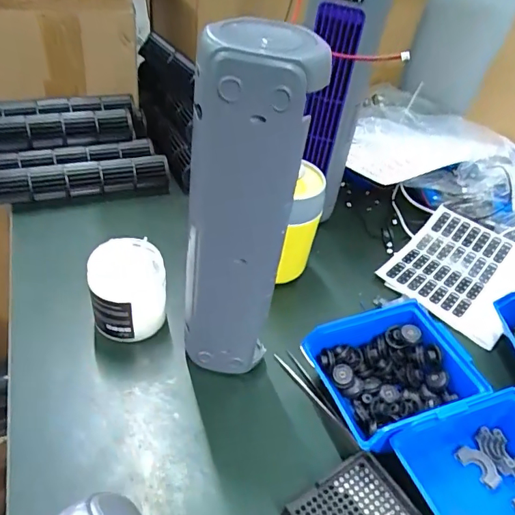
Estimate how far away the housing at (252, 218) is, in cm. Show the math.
Edge pixels: (259, 17), (239, 374)
Physical size ≈ 29.9 cm
Size in the image = √((259 - 239)² + (374 - 17)²) = 358 px
Focal length ≈ 480 px
Distance = focal length × physical size / size in the image = 480 × 29.9 / 358 = 40.1 cm
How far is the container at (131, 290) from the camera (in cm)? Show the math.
Edge pixels: (125, 237), (125, 342)
Physical size ≈ 11.0 cm
Size in the image = 342 - 237 = 105 px
Distance = focal length × physical size / size in the image = 480 × 11.0 / 105 = 50.3 cm
